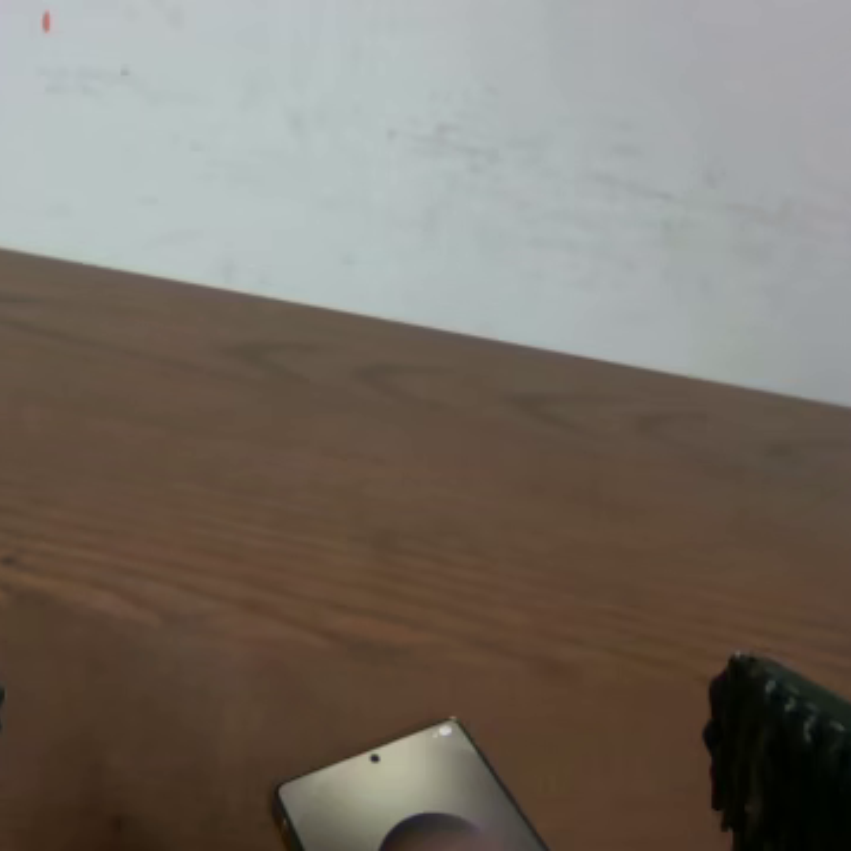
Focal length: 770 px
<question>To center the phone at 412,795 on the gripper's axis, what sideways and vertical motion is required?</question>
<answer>Right: 2.1 cm and down: 15.7 cm.</answer>
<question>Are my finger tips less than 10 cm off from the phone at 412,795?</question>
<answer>Nope.</answer>
